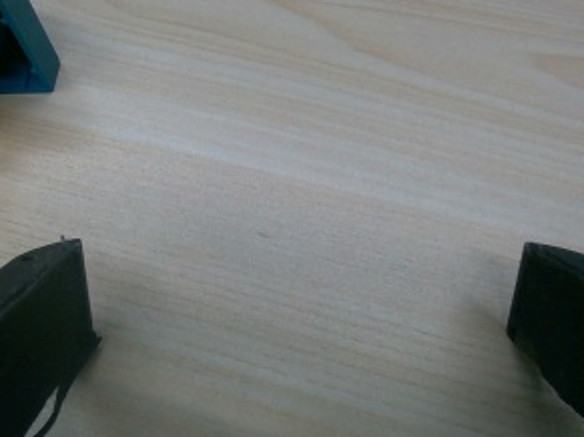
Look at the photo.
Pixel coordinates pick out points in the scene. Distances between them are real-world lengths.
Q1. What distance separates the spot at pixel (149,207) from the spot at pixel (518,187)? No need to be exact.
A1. 96 mm.

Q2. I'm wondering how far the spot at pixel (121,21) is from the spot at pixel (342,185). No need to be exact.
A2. 93 mm.

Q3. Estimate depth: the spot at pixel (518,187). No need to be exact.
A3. 119 mm.

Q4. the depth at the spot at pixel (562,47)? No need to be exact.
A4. 146 mm.

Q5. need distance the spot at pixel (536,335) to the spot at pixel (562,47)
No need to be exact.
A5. 108 mm.

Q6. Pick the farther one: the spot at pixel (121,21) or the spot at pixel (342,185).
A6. The spot at pixel (121,21).

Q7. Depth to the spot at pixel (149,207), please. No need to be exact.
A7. 109 mm.

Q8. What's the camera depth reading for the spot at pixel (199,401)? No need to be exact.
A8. 88 mm.

